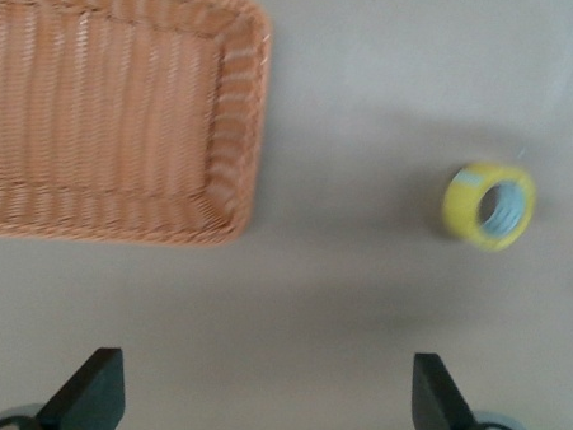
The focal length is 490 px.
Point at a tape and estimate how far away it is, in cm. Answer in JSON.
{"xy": [489, 200], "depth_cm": 68.7}
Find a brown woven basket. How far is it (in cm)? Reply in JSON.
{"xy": [76, 98], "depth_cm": 48.7}
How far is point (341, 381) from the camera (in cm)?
67.4
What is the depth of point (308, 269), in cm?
61.9
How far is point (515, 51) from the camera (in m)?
0.65
